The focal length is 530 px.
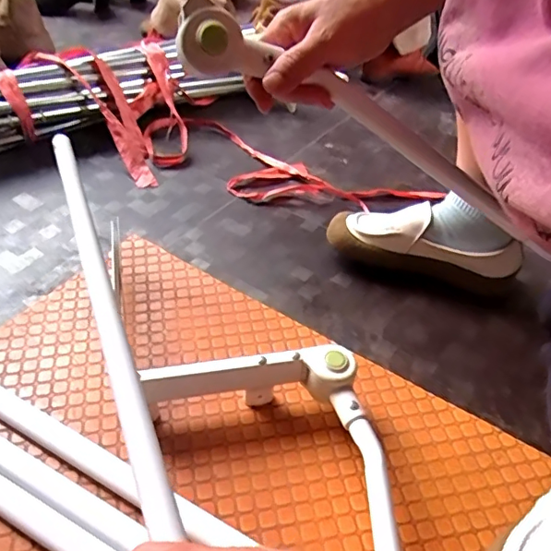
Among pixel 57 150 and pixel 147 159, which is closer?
pixel 57 150

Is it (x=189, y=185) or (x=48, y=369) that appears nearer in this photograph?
(x=48, y=369)

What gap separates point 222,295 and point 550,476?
15.26 inches

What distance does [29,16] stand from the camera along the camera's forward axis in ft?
3.18

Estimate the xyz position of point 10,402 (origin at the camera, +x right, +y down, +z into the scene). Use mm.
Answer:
(-262, 126, 521)

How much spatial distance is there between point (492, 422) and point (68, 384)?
1.418ft

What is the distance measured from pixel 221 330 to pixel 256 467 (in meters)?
0.17

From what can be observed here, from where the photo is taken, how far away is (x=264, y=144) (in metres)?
0.91

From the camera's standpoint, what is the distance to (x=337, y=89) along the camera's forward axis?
0.41 metres

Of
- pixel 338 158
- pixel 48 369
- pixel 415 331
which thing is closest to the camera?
pixel 48 369

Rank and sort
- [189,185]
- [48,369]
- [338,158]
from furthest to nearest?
[338,158] → [189,185] → [48,369]

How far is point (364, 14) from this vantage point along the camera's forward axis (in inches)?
14.84

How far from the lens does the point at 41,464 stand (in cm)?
47.7

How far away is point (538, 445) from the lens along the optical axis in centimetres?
51.9

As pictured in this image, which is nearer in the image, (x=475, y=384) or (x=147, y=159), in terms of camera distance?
(x=475, y=384)

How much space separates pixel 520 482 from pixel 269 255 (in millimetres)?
383

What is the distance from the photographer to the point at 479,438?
0.52 m

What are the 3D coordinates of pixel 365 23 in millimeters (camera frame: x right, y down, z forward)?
(66, -184, 382)

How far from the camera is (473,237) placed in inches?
25.11

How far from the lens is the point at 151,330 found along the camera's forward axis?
596mm

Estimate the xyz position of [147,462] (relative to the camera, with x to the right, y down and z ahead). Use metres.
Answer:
(-0.079, 0.115, 0.325)

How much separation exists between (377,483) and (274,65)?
0.34 metres

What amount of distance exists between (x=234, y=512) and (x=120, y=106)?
2.131 feet
